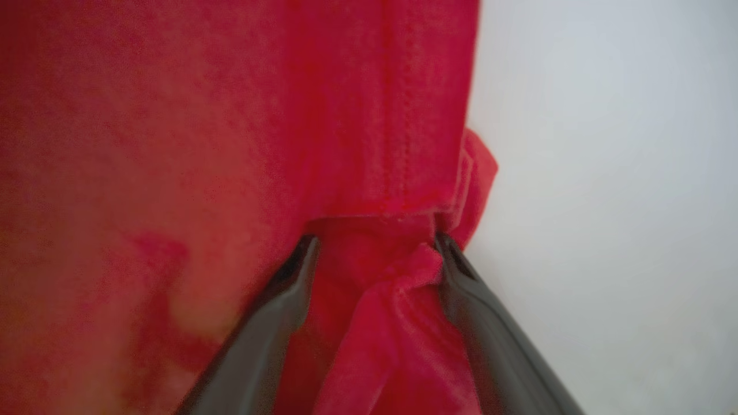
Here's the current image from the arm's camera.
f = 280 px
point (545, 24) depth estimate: 3.6 inches
